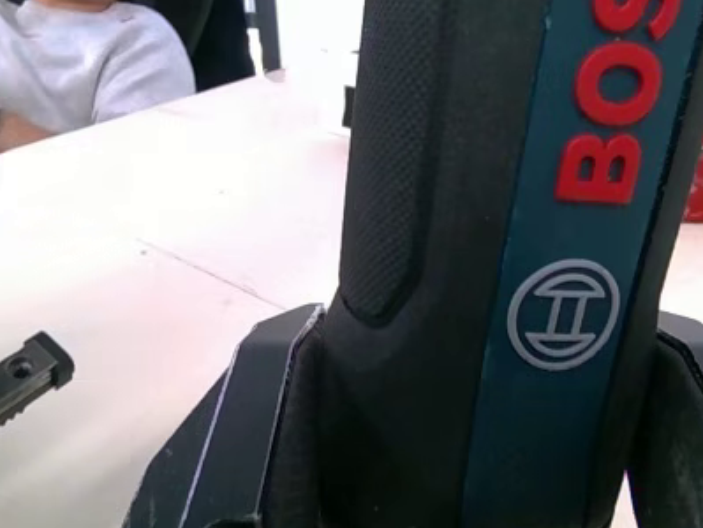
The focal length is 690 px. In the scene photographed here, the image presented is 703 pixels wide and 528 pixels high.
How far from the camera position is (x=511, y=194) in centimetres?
6.3

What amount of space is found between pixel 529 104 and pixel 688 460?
0.129ft

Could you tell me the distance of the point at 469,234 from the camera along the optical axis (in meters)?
0.065

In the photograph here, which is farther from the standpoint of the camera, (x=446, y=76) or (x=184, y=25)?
(x=184, y=25)

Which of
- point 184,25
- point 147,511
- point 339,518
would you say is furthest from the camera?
point 184,25

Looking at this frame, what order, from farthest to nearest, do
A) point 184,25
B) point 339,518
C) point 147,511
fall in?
1. point 184,25
2. point 339,518
3. point 147,511

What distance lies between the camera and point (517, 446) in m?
0.071

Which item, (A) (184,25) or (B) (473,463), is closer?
(B) (473,463)

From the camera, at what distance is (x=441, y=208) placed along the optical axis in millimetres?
65

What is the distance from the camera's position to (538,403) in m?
0.069

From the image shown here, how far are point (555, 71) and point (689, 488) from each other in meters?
0.043

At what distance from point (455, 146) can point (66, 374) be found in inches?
4.87

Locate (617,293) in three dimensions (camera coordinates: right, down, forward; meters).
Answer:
(0.026, 0.003, 0.067)

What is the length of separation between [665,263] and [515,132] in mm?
21

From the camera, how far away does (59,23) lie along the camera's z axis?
0.903 meters

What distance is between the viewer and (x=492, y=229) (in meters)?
0.064

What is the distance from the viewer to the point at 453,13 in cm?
6.2

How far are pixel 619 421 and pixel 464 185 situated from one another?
0.032m

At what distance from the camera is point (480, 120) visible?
0.062m

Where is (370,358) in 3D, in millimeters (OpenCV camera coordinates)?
(2, 10, 73)

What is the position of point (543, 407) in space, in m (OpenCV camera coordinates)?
(0.020, 0.015, 0.069)

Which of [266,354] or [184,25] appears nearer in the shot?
[266,354]
